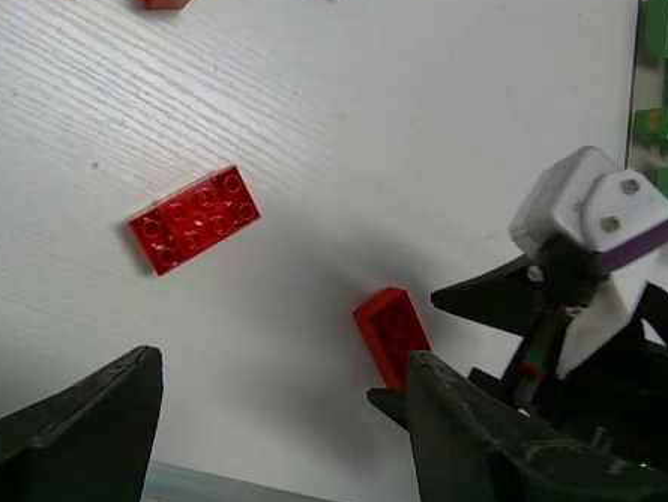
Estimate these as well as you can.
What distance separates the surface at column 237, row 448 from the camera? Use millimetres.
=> 342 mm
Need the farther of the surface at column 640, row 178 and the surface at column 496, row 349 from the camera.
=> the surface at column 496, row 349
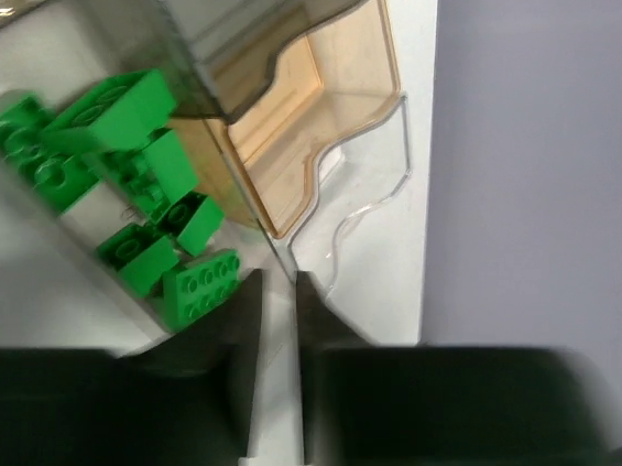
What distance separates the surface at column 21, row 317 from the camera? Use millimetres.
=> 206 mm
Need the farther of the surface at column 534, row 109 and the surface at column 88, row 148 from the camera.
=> the surface at column 534, row 109
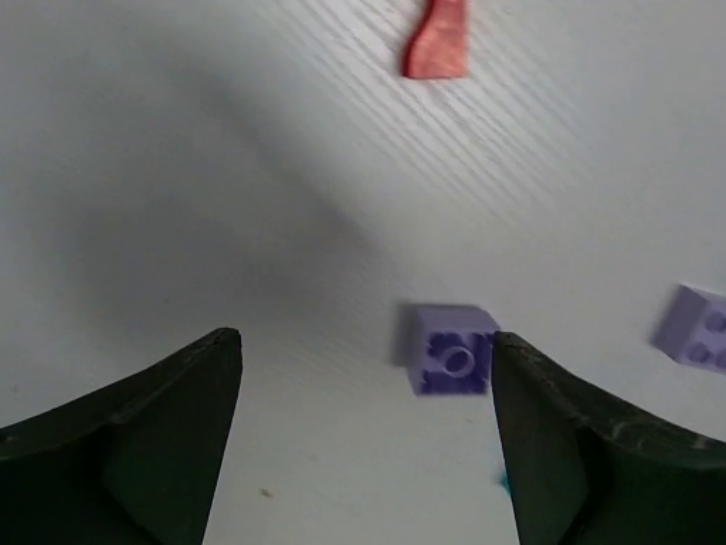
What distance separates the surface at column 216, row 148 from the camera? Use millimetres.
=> 202 mm
